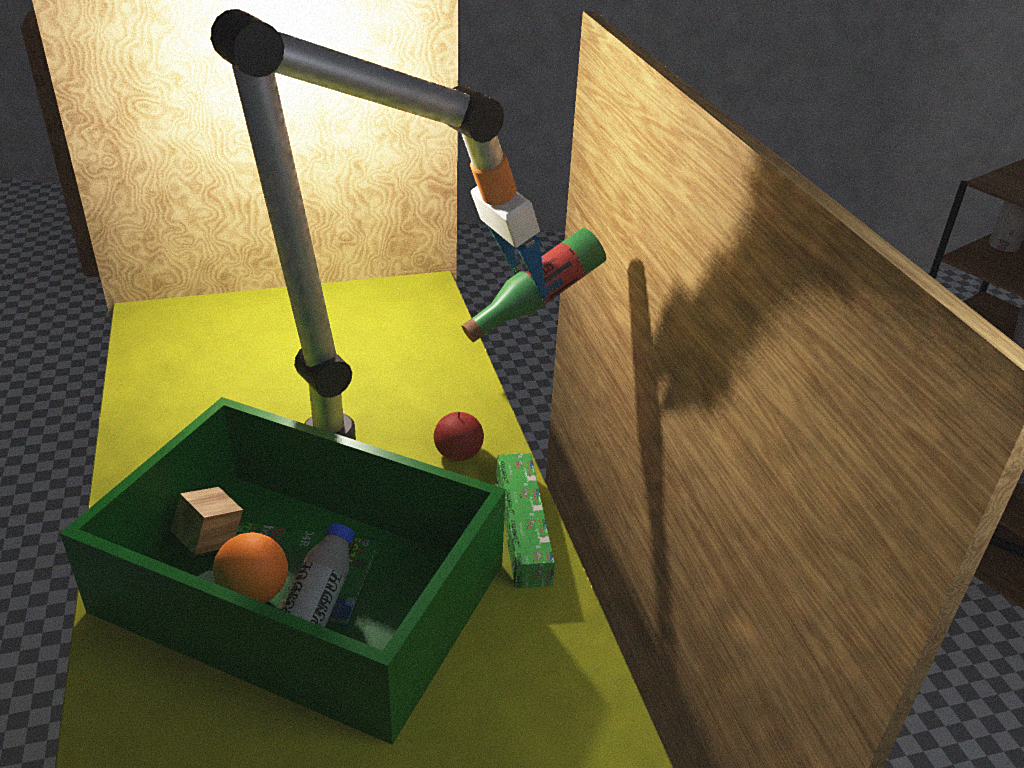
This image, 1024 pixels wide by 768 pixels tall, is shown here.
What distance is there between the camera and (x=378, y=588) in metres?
1.065

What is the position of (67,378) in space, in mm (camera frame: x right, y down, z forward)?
(-1319, -16, 2794)

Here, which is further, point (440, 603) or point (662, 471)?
point (662, 471)

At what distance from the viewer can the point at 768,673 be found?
1.158 meters

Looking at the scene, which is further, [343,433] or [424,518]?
[343,433]

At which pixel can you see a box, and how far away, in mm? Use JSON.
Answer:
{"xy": [525, 522], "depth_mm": 1110}

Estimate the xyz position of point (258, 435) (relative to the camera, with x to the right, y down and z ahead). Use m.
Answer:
(-0.307, 0.062, 1.142)

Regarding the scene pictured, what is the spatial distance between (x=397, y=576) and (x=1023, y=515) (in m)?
1.738

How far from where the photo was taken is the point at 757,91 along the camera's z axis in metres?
3.292

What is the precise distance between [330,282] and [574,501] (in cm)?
64.7

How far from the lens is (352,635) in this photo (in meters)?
1.010

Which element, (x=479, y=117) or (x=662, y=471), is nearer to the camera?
(x=479, y=117)

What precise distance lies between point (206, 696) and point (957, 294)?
320.5cm

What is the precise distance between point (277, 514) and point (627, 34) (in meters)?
2.584

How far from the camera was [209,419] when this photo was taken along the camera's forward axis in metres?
1.119

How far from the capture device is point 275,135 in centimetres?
97.8

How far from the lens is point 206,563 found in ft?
3.561

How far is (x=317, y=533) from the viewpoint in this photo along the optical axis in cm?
111.6
